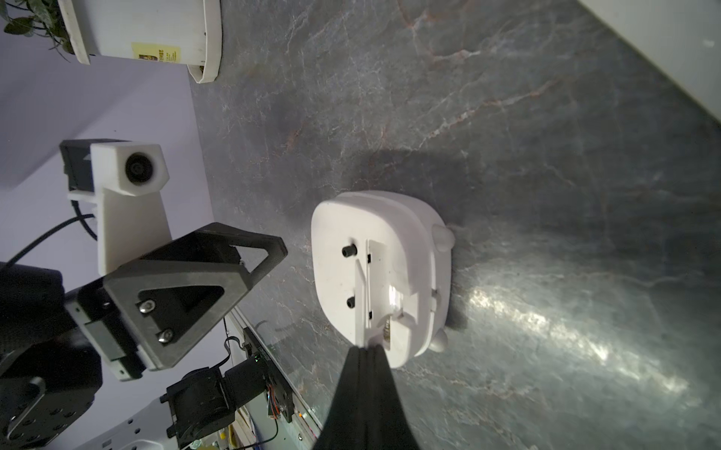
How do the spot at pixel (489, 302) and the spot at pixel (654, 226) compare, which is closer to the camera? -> The spot at pixel (654, 226).
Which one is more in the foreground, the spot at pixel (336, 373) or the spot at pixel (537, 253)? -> The spot at pixel (537, 253).
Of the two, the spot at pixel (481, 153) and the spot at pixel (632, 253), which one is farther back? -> The spot at pixel (481, 153).
